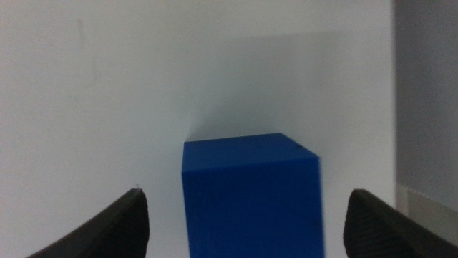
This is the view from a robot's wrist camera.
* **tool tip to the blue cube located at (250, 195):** 9mm
